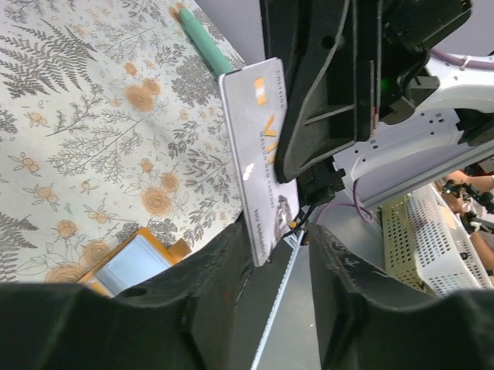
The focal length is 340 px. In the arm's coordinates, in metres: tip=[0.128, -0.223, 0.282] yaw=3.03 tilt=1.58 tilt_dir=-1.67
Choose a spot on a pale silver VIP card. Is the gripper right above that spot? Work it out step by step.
Pale silver VIP card: at (254, 95)
Where the gripper would land: (266, 237)
Gap right in the image ≈ -0.039 m
Gap up in the image ≈ 0.037 m
Image right, in the arm's axes = (cos(yaw), sin(yaw)) = (cos(3.03), sin(3.03)) = (-0.994, 0.111)
Image up, in the arm's axes = (-sin(yaw), cos(yaw)) = (-0.111, -0.994)
Move = gap right · image right + gap up · image up = -0.039 · (-0.994, 0.111) + 0.037 · (-0.111, -0.994) = (0.035, -0.041) m
New position = tip + move = (0.128, -0.223) + (0.035, -0.041) = (0.163, -0.264) m
Distance to move = √(0.035² + (-0.041)²) = 0.054 m
Lined up (within 0.02 m)? 0.054 ≥ 0.02, so no
